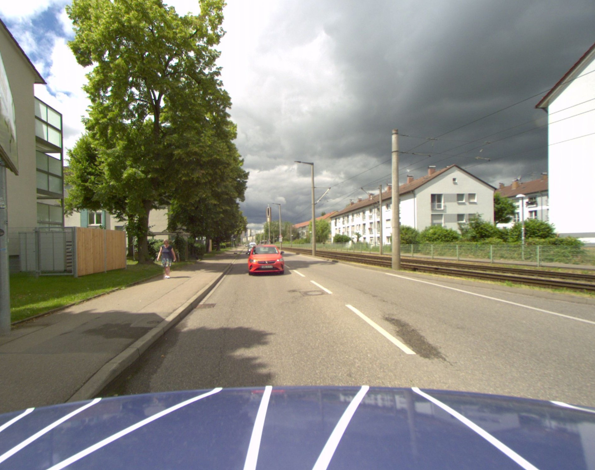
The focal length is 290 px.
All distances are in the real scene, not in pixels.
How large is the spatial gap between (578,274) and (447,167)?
31.1 metres

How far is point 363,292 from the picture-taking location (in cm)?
897

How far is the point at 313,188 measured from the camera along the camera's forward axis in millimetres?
29461

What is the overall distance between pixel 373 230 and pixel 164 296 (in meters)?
50.0

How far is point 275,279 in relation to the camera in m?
12.4

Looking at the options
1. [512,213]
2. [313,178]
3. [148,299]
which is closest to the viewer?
[148,299]

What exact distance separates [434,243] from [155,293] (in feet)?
83.0

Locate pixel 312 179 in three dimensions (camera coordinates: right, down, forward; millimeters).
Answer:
(1351, -5567, 29470)

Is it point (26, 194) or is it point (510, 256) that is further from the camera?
point (510, 256)

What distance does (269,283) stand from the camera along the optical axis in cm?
1122

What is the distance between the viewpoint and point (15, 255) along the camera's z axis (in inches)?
444

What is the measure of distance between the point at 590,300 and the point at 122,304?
1139cm

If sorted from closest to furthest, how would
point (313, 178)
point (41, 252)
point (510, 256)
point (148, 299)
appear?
1. point (148, 299)
2. point (41, 252)
3. point (510, 256)
4. point (313, 178)

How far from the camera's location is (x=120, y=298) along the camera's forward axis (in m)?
7.75

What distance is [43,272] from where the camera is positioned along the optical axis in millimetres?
10526

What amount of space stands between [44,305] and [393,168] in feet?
46.5

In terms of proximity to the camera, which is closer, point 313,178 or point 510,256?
point 510,256

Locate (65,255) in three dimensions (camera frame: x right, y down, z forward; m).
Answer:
(-9.57, 0.84, 10.76)

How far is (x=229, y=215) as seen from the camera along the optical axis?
38.9 meters

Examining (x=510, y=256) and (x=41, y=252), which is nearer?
(x=41, y=252)

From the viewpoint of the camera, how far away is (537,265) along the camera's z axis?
639 inches

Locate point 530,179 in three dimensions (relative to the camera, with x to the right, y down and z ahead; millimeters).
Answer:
(48380, -11535, 66055)

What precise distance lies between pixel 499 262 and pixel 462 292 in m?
11.7
